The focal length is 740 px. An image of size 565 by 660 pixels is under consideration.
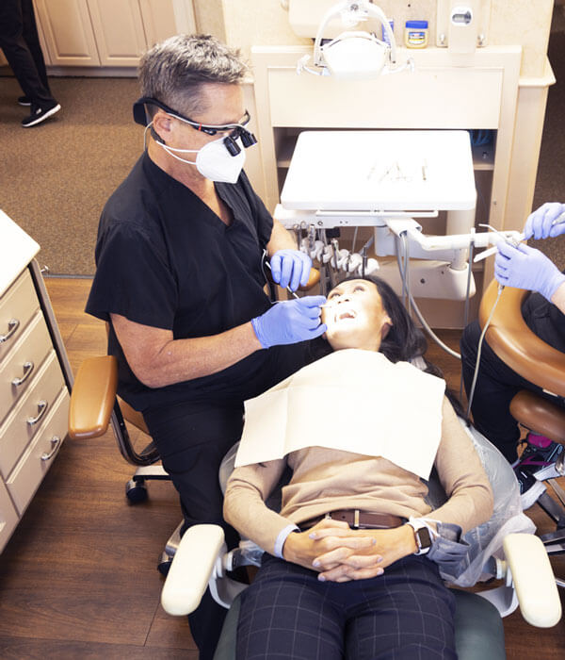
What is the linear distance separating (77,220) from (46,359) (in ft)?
4.50

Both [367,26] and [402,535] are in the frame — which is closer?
[402,535]

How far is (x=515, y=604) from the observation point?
1209mm

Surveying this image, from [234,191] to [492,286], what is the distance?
58 cm

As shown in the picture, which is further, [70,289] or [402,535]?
[70,289]

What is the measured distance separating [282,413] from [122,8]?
11.4ft

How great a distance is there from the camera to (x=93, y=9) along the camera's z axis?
13.8ft

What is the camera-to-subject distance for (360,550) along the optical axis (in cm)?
115

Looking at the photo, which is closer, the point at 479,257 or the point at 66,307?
the point at 479,257

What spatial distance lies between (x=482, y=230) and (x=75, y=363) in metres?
1.40

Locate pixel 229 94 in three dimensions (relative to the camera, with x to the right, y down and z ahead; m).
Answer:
(-0.10, -0.42, 1.34)

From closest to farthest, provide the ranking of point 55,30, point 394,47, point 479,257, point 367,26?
point 479,257 < point 394,47 < point 367,26 < point 55,30

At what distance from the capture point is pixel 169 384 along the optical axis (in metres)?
1.47

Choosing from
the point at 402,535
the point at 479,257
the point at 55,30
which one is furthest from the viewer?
the point at 55,30

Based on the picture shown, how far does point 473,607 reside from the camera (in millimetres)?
1194

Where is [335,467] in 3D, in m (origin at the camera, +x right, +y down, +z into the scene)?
(0.09, 0.24, 1.29)

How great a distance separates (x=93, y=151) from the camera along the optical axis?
3.70 meters

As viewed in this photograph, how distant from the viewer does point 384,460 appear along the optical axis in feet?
4.25

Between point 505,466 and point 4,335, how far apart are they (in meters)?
1.15

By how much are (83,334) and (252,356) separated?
117cm

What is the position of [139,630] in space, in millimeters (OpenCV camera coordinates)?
(-318, 668, 1659)

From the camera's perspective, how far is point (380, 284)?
157 centimetres

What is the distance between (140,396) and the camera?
5.03 feet
